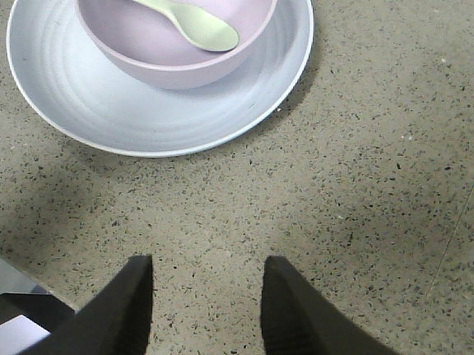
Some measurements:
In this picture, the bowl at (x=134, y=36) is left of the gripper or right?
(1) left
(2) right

1

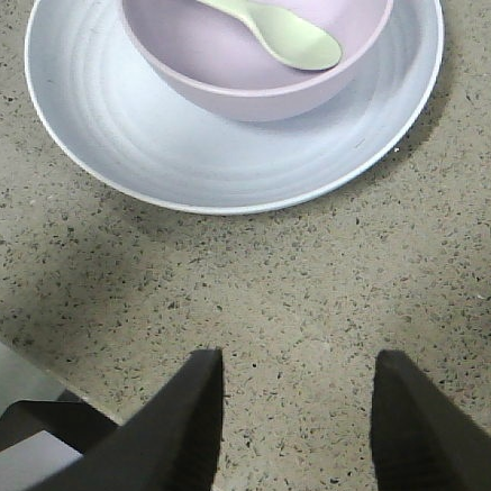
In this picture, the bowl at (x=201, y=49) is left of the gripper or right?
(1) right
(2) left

2

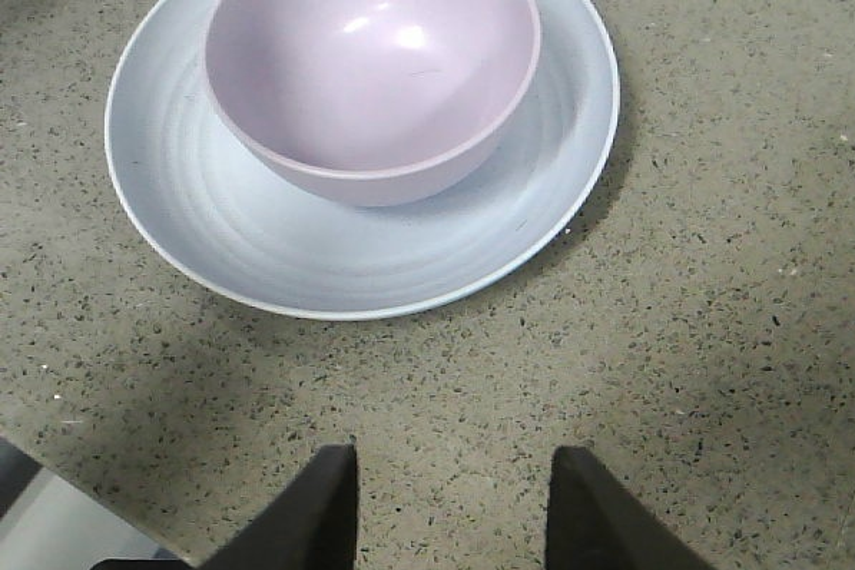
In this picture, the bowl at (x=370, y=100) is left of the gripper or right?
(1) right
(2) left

2

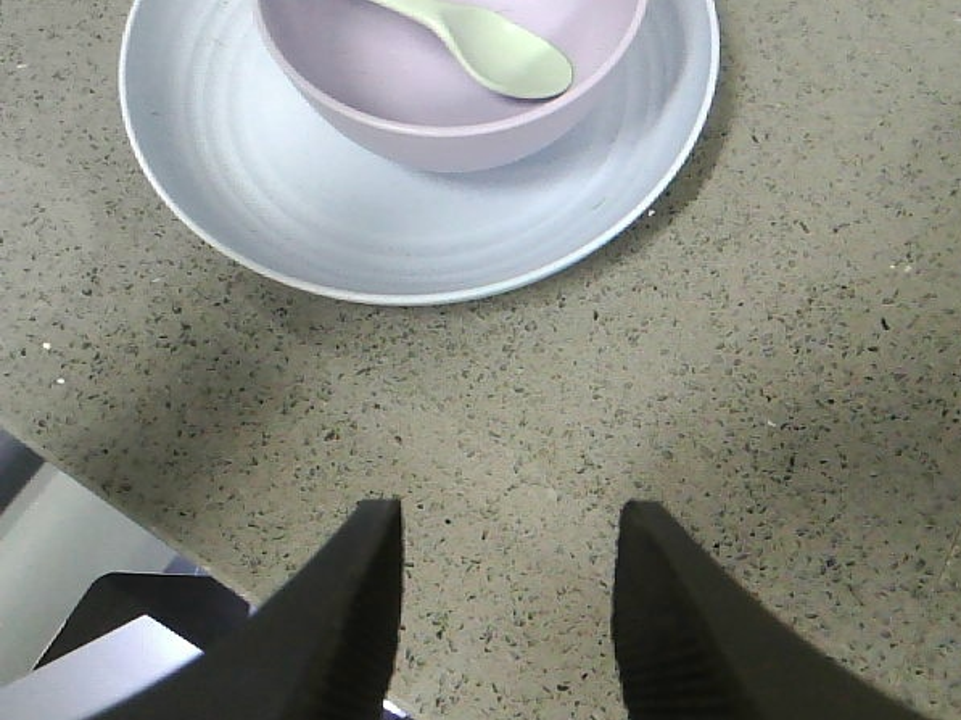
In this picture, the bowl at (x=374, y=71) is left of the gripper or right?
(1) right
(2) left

2

